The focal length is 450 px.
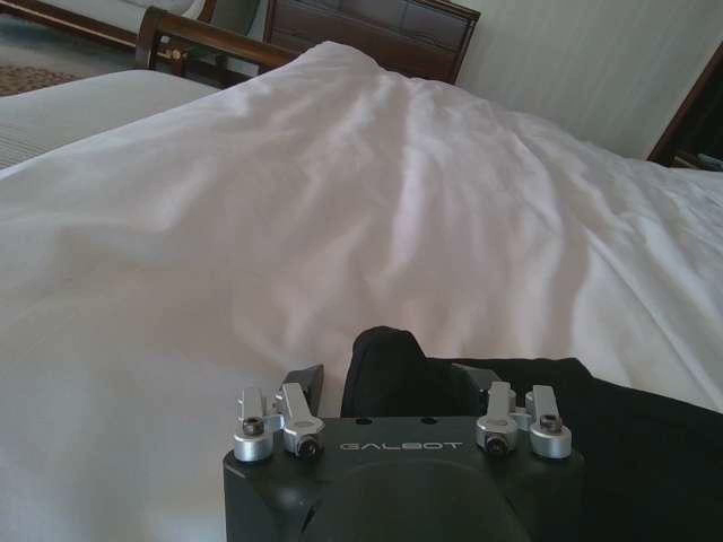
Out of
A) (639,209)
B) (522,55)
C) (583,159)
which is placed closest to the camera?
(639,209)

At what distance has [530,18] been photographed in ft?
9.276

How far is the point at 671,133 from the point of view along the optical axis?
2.958m

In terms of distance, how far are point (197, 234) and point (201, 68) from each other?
3093 millimetres

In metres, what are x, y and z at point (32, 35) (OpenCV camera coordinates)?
(-2.017, -1.480, 2.710)

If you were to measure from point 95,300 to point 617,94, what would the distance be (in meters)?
3.561

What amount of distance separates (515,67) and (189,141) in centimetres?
315.0

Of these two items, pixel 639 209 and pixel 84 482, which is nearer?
pixel 84 482

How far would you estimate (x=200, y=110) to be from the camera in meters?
0.445

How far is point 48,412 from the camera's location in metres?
0.147

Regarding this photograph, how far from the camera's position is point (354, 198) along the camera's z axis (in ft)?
1.311

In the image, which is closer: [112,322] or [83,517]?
[83,517]

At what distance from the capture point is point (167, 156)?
318mm

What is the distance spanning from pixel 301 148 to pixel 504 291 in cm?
24.2

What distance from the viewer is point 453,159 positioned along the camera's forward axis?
584mm

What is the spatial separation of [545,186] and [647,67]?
3076 millimetres

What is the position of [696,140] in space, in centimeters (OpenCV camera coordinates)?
(219.8, -90.7, 292.3)

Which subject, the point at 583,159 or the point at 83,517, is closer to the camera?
the point at 83,517

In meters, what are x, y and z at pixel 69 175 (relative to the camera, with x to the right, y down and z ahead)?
(-0.171, -0.060, 0.259)

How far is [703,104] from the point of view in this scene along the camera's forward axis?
283.4 cm

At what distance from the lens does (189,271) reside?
0.770ft

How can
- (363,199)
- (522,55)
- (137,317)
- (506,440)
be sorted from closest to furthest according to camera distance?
(506,440)
(137,317)
(363,199)
(522,55)

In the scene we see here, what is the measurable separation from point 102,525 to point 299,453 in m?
0.065
